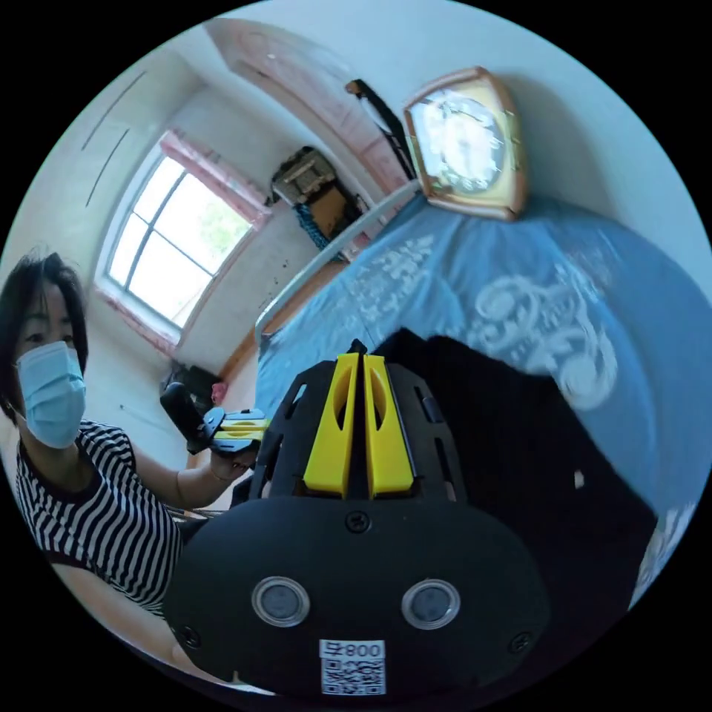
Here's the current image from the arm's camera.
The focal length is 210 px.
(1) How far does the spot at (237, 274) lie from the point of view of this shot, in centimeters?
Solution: 272 centimeters
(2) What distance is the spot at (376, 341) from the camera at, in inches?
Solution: 19 inches
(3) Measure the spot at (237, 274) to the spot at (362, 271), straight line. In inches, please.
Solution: 116 inches
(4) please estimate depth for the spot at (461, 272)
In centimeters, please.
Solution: 41 centimeters
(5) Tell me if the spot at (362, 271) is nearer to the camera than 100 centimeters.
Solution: Yes
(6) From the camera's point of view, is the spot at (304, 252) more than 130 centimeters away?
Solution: Yes
